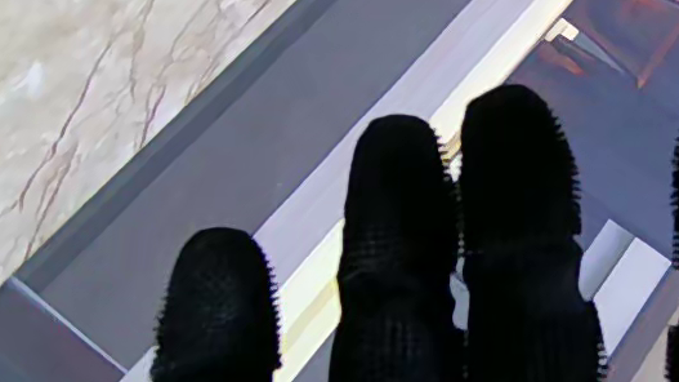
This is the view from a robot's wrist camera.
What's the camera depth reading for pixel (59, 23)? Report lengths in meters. roughly 0.320 metres
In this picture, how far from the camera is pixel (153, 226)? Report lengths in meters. roughly 0.432 metres
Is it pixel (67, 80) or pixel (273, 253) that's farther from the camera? pixel (273, 253)
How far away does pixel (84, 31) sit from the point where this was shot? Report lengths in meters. roughly 0.334 metres
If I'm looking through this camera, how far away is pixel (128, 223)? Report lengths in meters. roughly 0.435 metres
